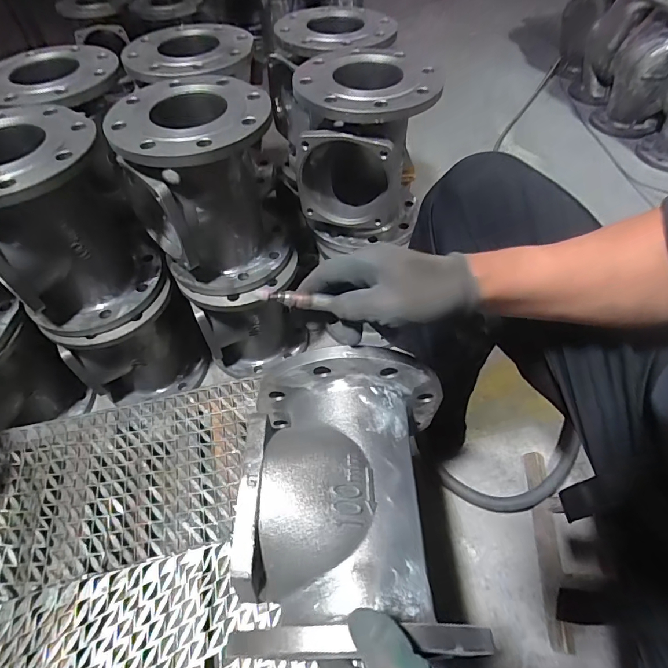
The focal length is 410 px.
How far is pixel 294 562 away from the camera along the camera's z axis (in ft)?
1.07

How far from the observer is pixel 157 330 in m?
0.75

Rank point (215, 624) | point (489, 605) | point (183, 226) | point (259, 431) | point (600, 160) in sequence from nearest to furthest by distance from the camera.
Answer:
1. point (259, 431)
2. point (215, 624)
3. point (183, 226)
4. point (489, 605)
5. point (600, 160)

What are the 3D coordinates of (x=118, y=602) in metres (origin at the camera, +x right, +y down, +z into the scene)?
(-0.247, 0.307, 0.471)

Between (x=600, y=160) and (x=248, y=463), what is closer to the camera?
(x=248, y=463)

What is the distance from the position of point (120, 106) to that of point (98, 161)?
0.510ft

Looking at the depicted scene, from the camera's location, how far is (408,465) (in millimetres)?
406

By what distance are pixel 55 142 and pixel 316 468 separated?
500mm

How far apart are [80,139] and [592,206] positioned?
155.3cm

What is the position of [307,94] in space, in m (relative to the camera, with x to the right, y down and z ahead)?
(-0.037, -0.333, 0.572)

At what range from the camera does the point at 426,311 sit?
34.0 cm

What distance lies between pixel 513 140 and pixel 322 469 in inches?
58.22

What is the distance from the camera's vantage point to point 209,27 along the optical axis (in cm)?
73.2

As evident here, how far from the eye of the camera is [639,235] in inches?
13.52

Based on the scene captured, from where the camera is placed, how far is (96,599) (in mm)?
471

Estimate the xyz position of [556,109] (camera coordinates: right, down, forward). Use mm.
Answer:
(817, -825, 1510)

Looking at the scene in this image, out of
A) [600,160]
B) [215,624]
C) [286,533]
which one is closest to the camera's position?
[286,533]

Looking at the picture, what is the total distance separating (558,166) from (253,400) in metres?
1.42

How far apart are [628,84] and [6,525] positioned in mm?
1858

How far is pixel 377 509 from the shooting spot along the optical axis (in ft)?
1.17

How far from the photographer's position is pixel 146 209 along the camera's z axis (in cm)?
64.0

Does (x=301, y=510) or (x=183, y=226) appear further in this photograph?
(x=183, y=226)

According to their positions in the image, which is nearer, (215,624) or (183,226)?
(215,624)
